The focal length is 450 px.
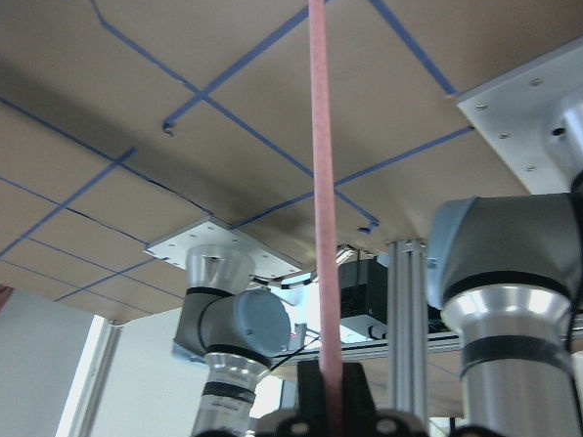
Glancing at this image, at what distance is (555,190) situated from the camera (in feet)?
2.086

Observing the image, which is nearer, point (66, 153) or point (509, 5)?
point (509, 5)

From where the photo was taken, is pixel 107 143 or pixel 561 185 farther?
pixel 107 143

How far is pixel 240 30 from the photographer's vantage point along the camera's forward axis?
0.487 m

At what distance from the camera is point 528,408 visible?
34.3 cm

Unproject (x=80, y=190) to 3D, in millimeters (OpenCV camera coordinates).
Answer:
(-383, -51, 832)

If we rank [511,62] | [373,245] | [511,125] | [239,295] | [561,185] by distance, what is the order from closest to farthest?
[511,62] → [511,125] → [561,185] → [239,295] → [373,245]

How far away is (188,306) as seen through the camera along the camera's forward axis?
89.1 cm

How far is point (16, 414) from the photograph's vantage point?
7.550 feet

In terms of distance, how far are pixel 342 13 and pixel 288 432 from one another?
43.2 cm

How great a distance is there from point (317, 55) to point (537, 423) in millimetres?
317

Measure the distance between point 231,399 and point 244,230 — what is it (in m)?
0.313

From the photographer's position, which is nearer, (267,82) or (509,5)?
(509,5)

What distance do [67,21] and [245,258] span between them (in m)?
0.555

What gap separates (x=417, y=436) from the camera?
11.2 centimetres

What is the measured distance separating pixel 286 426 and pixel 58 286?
4.722ft

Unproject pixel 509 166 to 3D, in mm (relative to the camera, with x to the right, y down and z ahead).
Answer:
(291, -69, 606)

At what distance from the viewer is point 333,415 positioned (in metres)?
0.139

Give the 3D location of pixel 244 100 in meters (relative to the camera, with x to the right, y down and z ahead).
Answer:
(-0.060, -0.150, 0.578)

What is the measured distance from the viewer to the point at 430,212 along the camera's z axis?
751mm

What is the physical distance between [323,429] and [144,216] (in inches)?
32.76

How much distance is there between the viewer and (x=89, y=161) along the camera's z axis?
743mm

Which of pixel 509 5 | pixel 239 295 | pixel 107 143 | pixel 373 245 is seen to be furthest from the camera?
pixel 373 245
